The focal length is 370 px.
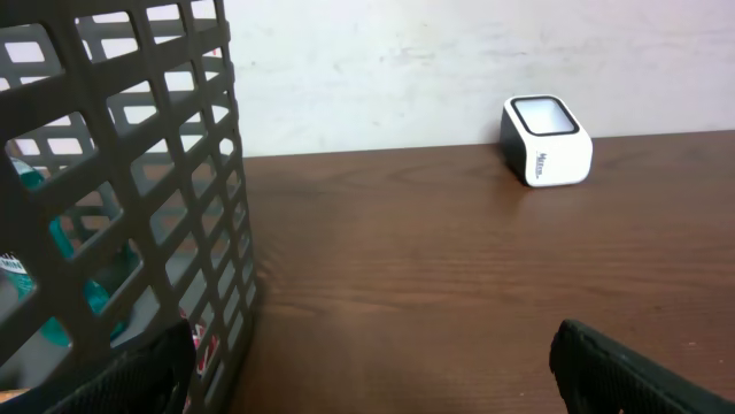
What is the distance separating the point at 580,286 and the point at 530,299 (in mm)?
51

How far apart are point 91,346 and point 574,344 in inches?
5.17

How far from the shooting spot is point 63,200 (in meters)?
0.095

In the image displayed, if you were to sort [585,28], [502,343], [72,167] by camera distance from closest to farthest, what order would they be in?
[72,167] < [502,343] < [585,28]

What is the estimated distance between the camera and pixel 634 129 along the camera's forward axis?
0.601 metres

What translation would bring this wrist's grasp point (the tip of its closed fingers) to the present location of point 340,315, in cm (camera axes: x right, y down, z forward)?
(-2.4, 5.7, 21.7)

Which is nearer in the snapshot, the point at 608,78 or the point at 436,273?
the point at 436,273

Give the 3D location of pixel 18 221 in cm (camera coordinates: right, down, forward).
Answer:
(-7.9, 0.3, 8.4)

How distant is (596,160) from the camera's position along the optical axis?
52.8 cm

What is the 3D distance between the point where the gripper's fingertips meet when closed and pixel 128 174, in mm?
93

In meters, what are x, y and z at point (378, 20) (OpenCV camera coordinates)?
(0.011, -0.252, 0.498)

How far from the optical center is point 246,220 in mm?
252

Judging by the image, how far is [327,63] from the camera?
0.525m

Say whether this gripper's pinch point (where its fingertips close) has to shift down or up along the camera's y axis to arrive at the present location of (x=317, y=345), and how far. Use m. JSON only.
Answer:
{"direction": "down", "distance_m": 0.073}

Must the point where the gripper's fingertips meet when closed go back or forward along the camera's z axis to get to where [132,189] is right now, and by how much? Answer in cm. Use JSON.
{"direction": "forward", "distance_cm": 2.8}

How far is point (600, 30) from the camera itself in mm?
521

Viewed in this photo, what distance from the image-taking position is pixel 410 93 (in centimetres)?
54.9

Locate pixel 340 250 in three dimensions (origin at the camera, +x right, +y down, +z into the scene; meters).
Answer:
(-0.030, 0.044, 0.386)

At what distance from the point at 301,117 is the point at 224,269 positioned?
0.389 meters

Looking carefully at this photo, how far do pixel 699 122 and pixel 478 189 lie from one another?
0.438 metres

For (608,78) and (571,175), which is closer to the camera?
(571,175)

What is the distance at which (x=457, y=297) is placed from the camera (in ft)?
1.061

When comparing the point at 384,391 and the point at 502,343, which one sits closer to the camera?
the point at 384,391

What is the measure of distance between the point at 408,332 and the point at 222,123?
20.4cm

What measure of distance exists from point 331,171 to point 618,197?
368 mm

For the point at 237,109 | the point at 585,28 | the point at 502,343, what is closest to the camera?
the point at 237,109

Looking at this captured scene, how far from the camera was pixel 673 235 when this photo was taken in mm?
379
